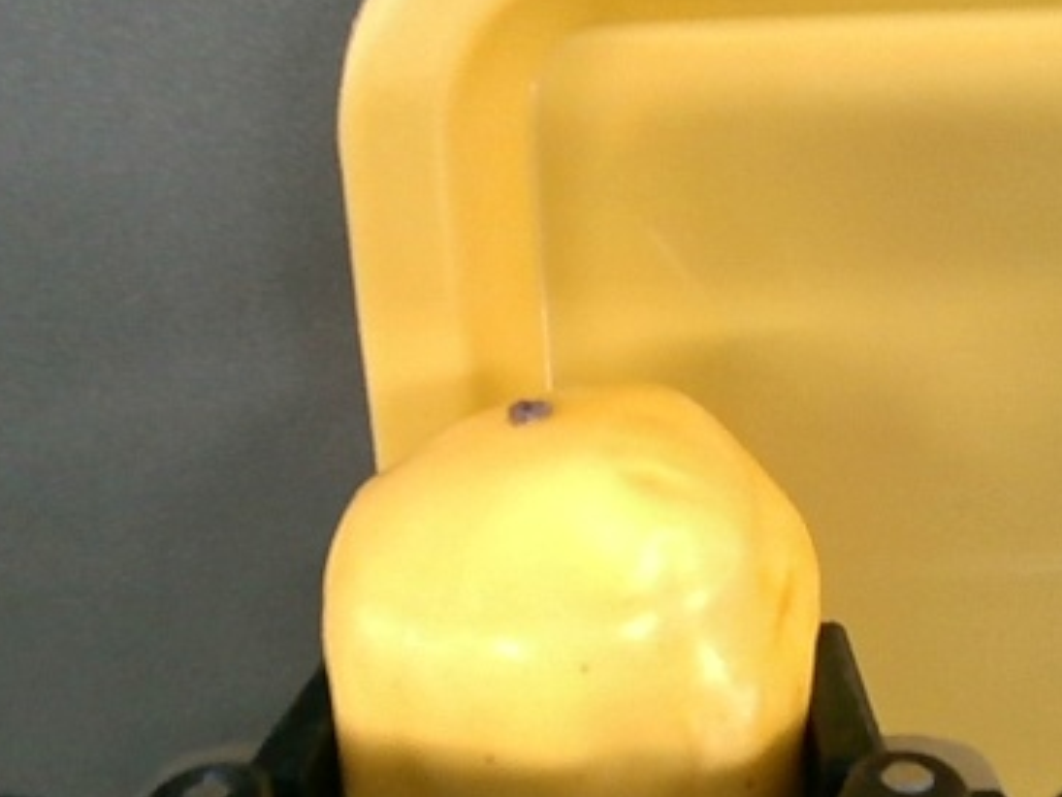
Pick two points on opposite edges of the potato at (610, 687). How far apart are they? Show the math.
Physical span ~ 5.3 cm
Endpoints: (330, 687), (813, 687)
Span in pixels = 813 - 330 = 483 px
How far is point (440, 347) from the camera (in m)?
0.157
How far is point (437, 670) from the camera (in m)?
0.112
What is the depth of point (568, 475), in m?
0.117
